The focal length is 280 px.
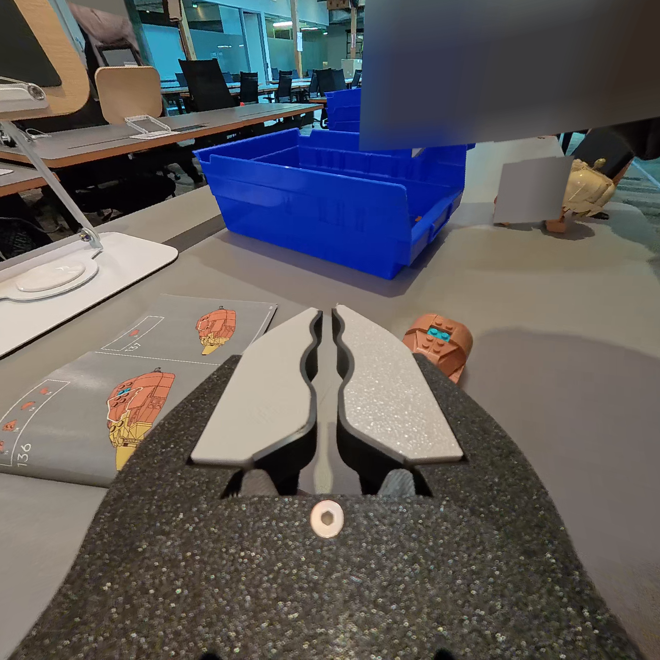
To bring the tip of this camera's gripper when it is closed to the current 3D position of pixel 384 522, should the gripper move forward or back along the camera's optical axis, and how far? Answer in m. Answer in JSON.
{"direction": "back", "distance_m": 0.095}

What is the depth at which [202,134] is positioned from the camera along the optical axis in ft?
5.513

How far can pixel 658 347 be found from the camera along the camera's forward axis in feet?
0.761

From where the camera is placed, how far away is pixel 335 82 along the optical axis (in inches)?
165.93

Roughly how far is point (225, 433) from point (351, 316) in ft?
0.222

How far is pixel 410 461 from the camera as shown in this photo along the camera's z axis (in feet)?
0.207

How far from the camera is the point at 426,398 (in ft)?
0.259

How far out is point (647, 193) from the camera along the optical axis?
288.1 centimetres

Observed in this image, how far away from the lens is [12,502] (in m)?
0.134

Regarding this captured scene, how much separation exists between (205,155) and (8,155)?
5.380ft

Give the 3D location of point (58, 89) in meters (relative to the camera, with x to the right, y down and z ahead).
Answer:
(-0.298, -0.263, 0.303)

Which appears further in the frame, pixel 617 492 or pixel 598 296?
pixel 598 296

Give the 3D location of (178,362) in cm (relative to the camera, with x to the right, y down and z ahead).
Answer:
(-11.4, 2.4, 20.8)

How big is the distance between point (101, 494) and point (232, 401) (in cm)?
13.1

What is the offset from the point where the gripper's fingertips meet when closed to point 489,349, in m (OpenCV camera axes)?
(0.135, 0.026, 0.089)

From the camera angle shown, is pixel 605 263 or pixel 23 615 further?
pixel 605 263

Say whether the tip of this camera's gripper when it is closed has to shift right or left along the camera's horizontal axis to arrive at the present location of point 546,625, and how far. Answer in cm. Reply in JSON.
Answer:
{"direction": "right", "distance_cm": 3.1}

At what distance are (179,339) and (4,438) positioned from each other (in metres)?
0.112

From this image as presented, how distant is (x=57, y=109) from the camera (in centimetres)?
30.6

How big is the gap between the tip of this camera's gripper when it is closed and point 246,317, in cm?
14.4

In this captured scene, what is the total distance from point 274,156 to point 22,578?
51.3 cm

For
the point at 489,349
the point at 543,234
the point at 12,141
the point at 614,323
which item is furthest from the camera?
the point at 12,141

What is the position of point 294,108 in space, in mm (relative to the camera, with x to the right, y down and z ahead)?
(-317, -1996, 2491)

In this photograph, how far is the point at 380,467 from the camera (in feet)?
0.223

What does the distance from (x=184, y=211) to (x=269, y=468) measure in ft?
1.738

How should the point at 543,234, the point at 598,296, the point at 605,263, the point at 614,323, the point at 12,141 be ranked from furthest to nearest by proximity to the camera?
the point at 12,141
the point at 543,234
the point at 605,263
the point at 598,296
the point at 614,323
